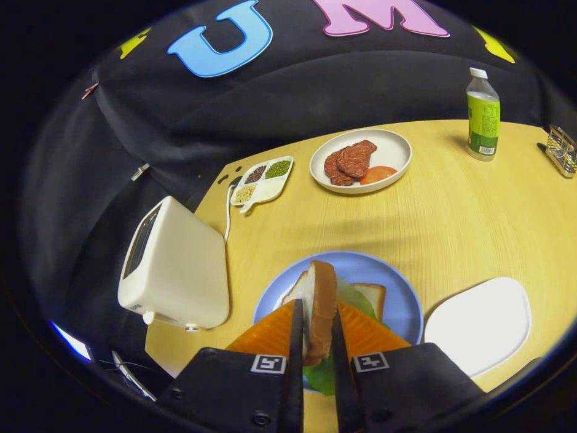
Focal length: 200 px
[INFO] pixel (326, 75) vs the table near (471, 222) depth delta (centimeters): 20
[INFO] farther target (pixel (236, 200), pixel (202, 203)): pixel (202, 203)
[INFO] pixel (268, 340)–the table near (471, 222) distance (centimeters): 28
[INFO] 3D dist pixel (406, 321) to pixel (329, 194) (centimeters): 26
